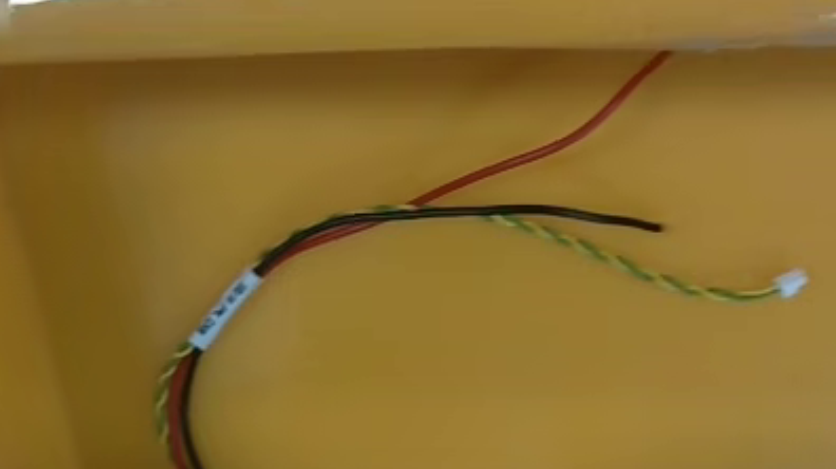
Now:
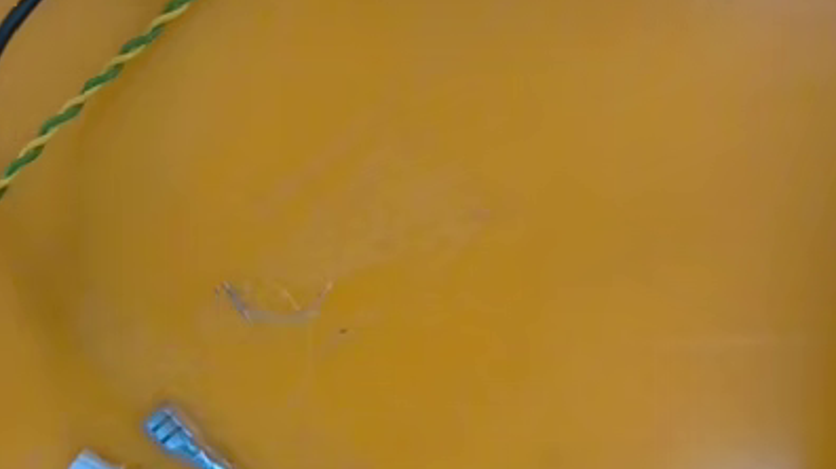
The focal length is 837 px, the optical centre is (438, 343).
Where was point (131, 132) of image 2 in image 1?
[672, 447]
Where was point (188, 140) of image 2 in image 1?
[709, 453]
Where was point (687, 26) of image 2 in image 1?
out of view
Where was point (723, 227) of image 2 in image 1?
out of view
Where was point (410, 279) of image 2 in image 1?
out of view
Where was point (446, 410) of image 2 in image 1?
out of view
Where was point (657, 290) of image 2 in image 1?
out of view
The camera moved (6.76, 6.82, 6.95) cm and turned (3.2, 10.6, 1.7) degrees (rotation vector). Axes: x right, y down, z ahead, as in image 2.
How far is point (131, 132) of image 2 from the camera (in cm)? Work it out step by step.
Match in image 1: (672, 447)
Lens distortion: small
With the camera's turn undone = (672, 447) rotated by (-3.2, -10.6, -1.7) degrees = (516, 486)
Shift in x = 516 - 131 = 385 px
Pixels from centre = 516 - 438 = 78 px
Depth = (focal length · move right - pixels from centre · move ahead) / shift = (837 · 6.76 - 78 · 6.95) / 385 = (5658.12 - 542.1) / 385 = 5116.02 / 385 = 13.3 cm
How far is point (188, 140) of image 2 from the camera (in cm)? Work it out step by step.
Match in image 1: (709, 453)
Lens distortion: small
With the camera's turn undone = (709, 453) rotated by (-3.2, -10.6, -1.7) degrees = (551, 490)
Shift in x = 551 - 188 = 363 px
Pixels from centre = 551 - 438 = 113 px
Depth = (focal length · move right - pixels from centre · move ahead) / shift = (837 · 6.76 - 113 · 6.95) / 363 = (5658.12 - 785.35) / 363 = 4872.77 / 363 = 13.4 cm
